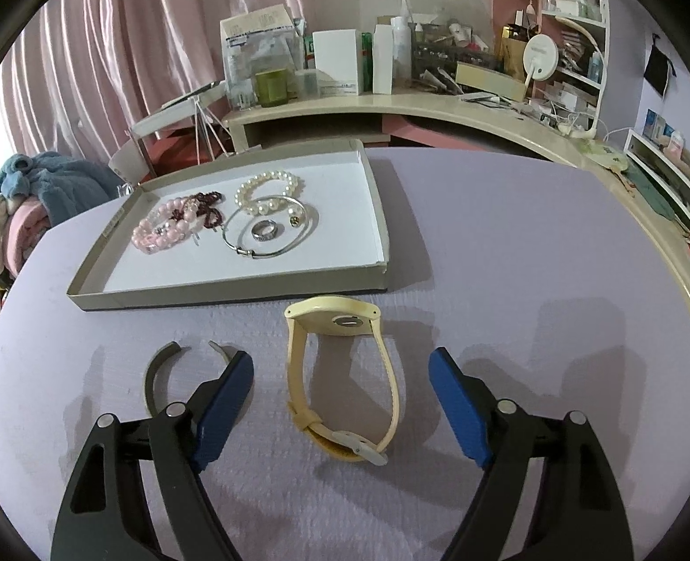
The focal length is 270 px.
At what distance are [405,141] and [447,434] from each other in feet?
2.165

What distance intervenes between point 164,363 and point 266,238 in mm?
124

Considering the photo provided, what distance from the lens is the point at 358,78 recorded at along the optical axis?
1.766 ft

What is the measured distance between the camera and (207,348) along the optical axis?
0.506ft

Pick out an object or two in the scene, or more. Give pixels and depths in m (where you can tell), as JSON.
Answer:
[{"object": "dark red bracelet", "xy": [208, 208]}, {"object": "shallow cardboard tray", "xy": [228, 288], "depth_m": 0.158}, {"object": "pale yellow wristwatch", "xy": [343, 378], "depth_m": 0.139}, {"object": "cluttered curved desk", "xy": [431, 105], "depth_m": 0.517}, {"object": "pearl bracelet", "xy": [263, 193]}, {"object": "ring", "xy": [264, 231]}]

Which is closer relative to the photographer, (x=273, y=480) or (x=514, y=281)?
(x=273, y=480)

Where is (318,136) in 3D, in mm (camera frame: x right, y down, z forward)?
(-65, -363, 616)

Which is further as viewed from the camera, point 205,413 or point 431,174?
point 431,174

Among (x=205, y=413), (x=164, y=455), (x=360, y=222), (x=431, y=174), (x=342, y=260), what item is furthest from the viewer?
(x=431, y=174)

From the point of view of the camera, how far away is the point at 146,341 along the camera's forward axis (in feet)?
0.518

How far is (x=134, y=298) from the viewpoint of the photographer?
16.4cm

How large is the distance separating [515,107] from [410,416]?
2.682 ft

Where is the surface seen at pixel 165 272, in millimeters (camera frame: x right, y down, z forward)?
(-157, -7, 201)

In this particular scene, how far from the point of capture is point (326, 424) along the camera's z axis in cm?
12.4

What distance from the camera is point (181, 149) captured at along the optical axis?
1.942ft

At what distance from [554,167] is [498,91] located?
0.495m

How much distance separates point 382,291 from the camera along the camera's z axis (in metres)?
0.175

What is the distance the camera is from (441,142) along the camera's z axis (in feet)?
1.734
